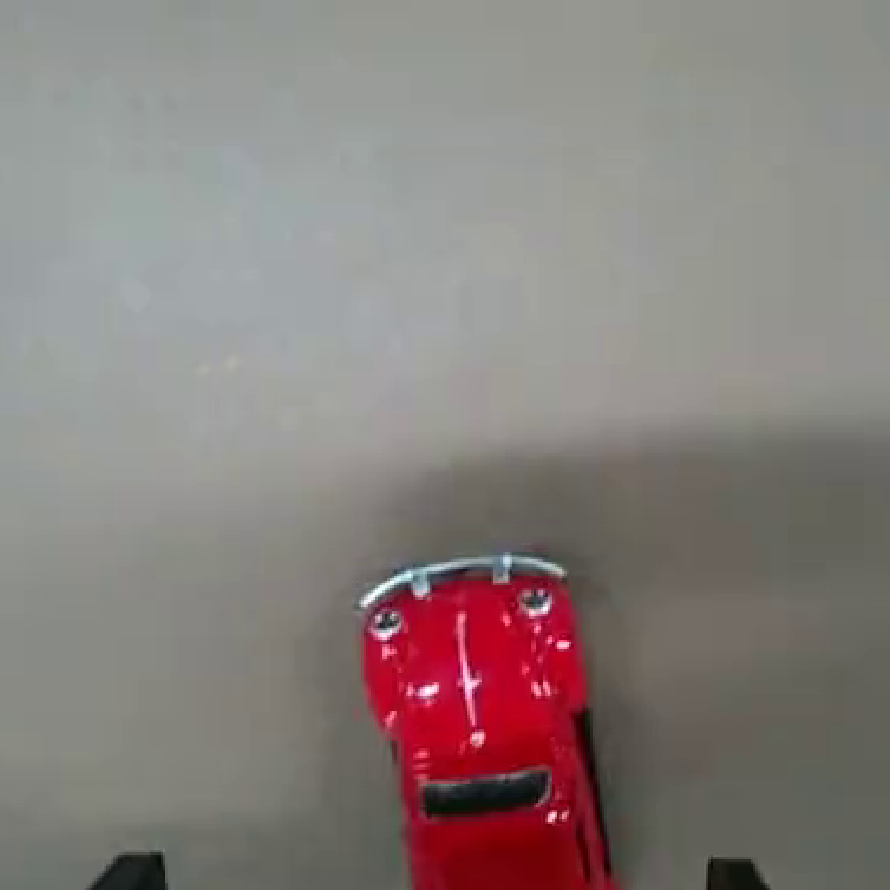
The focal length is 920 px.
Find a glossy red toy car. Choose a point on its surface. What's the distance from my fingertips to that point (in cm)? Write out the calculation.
Where the fingertips would meet: pixel (441, 872), depth ≈ 15.6 cm
Glossy red toy car: pixel (468, 643), depth ≈ 18.6 cm
Forward = object depth - fingertip depth = 18.6 - 15.6 = 3.0 cm
Right of the fingertips ≈ 0.4 cm
Down from the fingertips ≈ -3.7 cm
Total distance = sqrt(forward^2 + right^2 + down^2) = sqrt(3.0^2 + 0.4^2 + (-3.7)^2) = 4.8 cm
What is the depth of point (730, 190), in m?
0.19
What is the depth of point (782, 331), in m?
0.19
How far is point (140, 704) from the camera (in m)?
0.22
